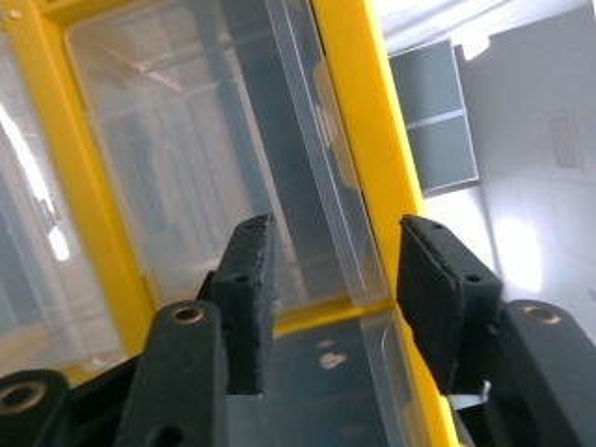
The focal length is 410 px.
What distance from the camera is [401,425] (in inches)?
5.35

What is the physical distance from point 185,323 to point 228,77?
9.3 cm

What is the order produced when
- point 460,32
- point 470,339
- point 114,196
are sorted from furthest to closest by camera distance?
point 460,32 → point 114,196 → point 470,339

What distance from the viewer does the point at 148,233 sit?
0.469 ft

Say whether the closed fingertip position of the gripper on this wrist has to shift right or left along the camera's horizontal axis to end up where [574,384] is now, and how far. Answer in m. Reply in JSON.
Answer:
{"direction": "right", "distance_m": 0.025}

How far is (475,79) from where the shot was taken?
2.550 meters

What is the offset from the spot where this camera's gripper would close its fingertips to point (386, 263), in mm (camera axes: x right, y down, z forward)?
(18, 6, 17)

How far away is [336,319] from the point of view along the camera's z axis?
5.36 inches

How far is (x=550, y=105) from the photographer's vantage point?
80.02 inches

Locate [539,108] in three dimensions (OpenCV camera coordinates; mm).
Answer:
(1277, -607, 2109)

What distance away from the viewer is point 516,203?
2.520 meters

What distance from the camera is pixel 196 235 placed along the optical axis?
141 millimetres

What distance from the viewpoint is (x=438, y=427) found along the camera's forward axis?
13.3 centimetres

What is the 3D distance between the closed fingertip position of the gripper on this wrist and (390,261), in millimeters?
26

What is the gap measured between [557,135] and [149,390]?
2439 mm

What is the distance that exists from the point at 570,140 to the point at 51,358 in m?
2.358

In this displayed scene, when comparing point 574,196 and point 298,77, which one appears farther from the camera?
point 574,196

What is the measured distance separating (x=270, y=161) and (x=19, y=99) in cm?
8.6

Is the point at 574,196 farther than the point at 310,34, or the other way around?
the point at 574,196

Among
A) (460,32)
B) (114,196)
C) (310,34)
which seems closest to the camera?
(310,34)

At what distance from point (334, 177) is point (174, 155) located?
5.6 cm

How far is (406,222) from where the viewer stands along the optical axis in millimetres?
96

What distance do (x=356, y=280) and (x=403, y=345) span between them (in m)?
0.026

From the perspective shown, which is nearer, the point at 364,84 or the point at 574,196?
the point at 364,84

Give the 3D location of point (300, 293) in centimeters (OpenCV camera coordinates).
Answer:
(0.1, 2.4, 14.2)

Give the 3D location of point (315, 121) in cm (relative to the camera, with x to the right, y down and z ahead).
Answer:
(0.5, -3.1, 12.3)

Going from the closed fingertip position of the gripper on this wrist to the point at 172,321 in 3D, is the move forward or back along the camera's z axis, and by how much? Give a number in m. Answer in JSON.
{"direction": "back", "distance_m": 0.047}
